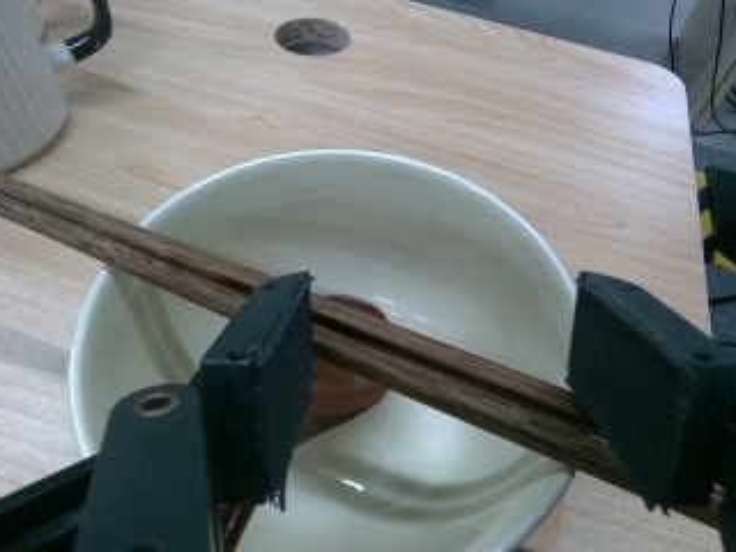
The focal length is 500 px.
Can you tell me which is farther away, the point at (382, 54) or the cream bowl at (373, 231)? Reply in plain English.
Comparing the cream bowl at (373, 231) and the point at (382, 54), the more distant object is the point at (382, 54).
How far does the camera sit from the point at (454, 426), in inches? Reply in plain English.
In this image, the depth of the point at (454, 426) is roughly 6.8 inches.
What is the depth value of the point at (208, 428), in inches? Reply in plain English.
The point at (208, 428) is at a depth of 2.6 inches.
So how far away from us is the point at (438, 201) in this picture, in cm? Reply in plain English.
The point at (438, 201) appears at a camera distance of 15.6 centimeters.
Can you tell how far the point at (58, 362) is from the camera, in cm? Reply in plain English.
The point at (58, 362) has a depth from the camera of 18.3 centimeters.
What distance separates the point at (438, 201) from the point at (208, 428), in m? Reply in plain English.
The distance of the point at (438, 201) from the point at (208, 428) is about 0.109 meters.
